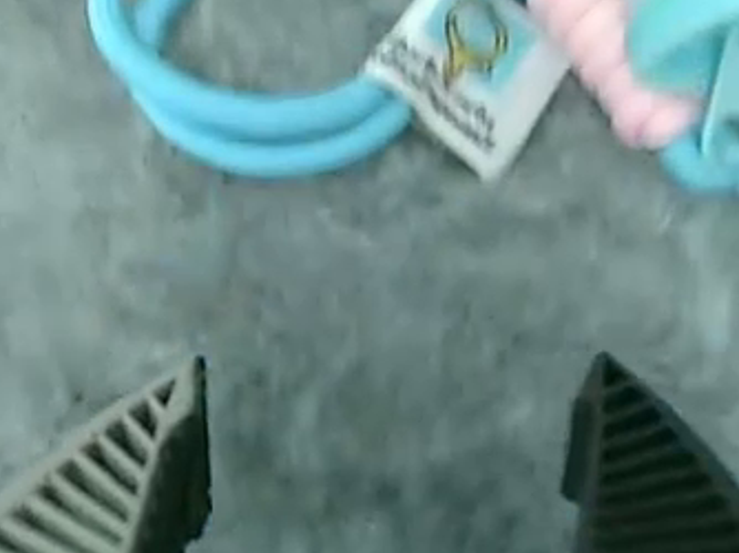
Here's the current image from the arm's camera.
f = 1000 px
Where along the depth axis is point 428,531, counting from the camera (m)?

Approximately 0.150 metres.

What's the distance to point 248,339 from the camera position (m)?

Approximately 0.158 metres.

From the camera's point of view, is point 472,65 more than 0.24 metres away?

Nope.

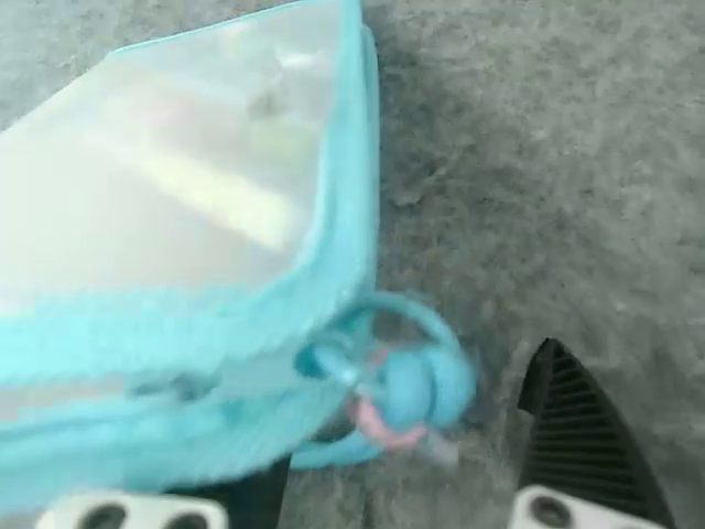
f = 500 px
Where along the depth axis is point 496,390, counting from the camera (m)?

Approximately 0.152 metres.

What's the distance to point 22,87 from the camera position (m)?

Approximately 0.292 metres.

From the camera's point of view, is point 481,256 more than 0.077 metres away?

Yep.

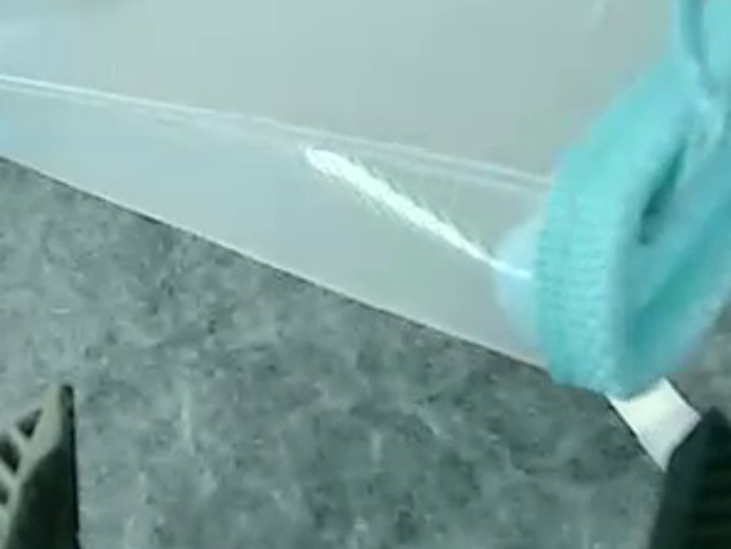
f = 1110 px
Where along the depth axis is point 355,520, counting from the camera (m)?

Approximately 0.225 metres.

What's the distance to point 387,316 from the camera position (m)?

Approximately 0.245 metres.

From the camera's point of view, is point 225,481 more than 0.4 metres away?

Nope.

